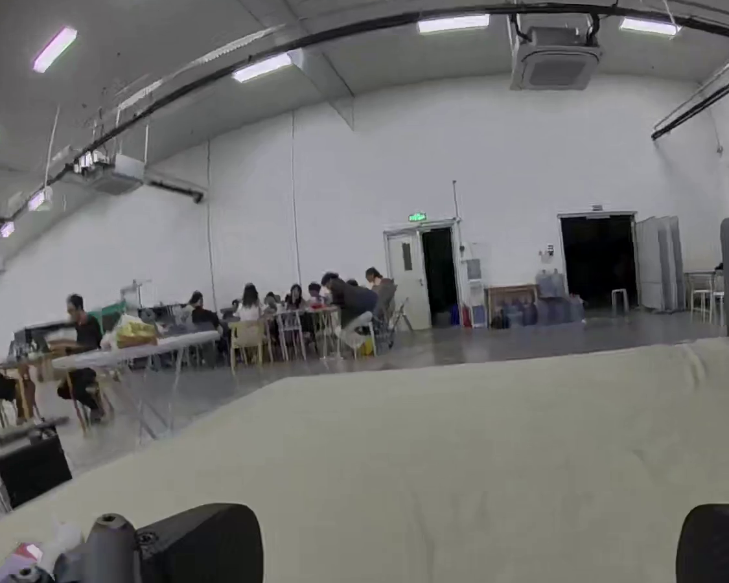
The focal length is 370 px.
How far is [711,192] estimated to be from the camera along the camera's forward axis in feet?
17.330

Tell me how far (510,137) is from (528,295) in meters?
3.289

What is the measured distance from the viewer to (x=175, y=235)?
9.106 m

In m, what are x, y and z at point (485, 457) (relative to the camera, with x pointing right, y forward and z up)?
(0.203, 0.579, -0.293)

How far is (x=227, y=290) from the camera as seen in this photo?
8651 millimetres

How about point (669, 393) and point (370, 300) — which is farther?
point (370, 300)

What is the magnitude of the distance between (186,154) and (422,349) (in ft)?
26.799

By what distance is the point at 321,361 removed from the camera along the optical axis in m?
5.225

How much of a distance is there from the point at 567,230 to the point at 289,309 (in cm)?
546.9

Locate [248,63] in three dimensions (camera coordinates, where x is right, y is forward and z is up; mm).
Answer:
(-1550, 3891, 2713)

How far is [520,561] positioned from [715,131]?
980.3 centimetres

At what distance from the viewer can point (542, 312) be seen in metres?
5.919

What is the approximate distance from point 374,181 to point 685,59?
7.210 m

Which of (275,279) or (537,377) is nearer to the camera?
(537,377)

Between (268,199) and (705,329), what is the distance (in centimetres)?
863.1

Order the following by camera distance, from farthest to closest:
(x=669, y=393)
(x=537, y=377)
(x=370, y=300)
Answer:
(x=370, y=300)
(x=537, y=377)
(x=669, y=393)

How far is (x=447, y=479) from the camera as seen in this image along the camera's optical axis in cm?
53.0

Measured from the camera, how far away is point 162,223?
9226 mm

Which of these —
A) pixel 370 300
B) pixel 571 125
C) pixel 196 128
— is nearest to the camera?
pixel 370 300

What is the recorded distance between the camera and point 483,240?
6.912 metres

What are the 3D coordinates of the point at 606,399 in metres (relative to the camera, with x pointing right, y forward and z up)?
(0.558, 0.705, -0.252)

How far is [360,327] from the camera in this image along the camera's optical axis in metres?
5.136
